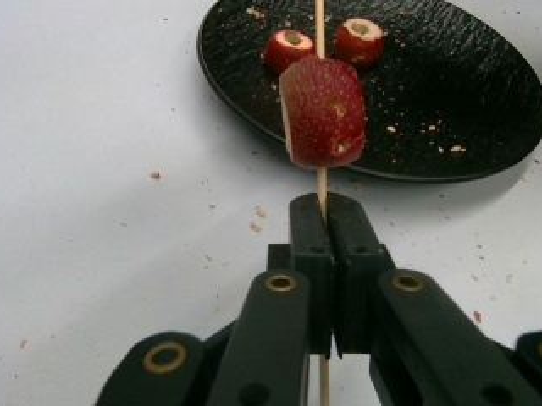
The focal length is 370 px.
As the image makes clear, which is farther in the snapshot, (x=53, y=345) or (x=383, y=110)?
(x=383, y=110)

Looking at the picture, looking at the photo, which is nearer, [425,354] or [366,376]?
[425,354]

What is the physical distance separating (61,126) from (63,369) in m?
0.122

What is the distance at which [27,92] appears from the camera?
0.667 ft

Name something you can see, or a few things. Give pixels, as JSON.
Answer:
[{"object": "clamped skewer", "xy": [324, 183]}]

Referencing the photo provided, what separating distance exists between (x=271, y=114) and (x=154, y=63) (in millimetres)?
95

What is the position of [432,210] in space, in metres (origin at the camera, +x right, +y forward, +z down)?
(0.080, 0.180, 0.004)

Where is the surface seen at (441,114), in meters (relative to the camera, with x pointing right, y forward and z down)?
(0.099, 0.210, -0.052)

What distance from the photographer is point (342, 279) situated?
0.077m

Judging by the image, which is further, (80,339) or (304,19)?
(304,19)

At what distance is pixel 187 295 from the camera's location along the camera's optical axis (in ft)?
0.470

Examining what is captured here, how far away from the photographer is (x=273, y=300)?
0.067 m

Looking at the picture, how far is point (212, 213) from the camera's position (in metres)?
0.167

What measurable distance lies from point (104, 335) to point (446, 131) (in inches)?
7.50

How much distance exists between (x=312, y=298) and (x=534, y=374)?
4.0 cm

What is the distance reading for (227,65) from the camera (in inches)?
7.96

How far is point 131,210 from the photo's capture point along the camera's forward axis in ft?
0.538

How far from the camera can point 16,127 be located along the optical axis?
18.7 cm
